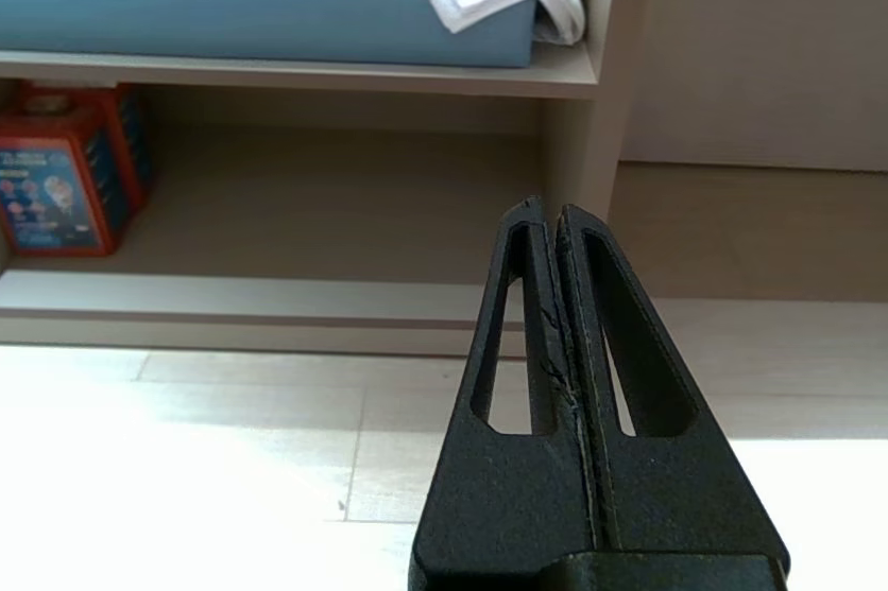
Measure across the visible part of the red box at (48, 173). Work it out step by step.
True size ~ 19.6 cm
Edges: (31, 116), (73, 255)
Size in the image = sqrt((73 - 31)**2 + (255 - 116)**2) = 145 px
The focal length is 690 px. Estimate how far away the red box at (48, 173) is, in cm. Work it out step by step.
Distance from the camera = focal length * true size / size in the image = 690 * 19.6 / 145 = 93.3 cm
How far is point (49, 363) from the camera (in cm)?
91.7
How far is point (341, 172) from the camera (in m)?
1.172
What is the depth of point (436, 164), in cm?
120.3
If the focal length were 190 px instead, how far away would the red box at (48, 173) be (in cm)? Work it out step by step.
Distance from the camera = focal length * true size / size in the image = 190 * 19.6 / 145 = 25.7 cm
